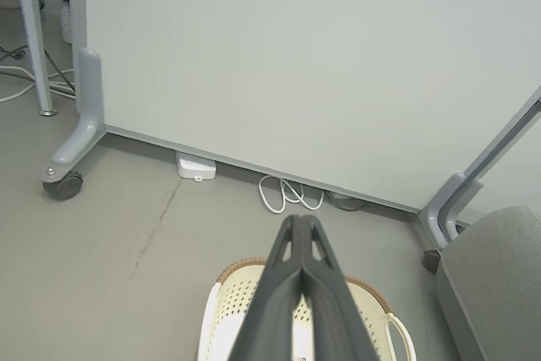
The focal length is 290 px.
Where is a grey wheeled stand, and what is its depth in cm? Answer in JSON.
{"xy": [63, 180], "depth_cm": 54.2}
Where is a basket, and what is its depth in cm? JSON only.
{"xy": [242, 272], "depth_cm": 44.8}
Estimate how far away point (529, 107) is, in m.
0.700
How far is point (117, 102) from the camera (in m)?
0.623
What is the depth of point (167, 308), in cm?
49.6
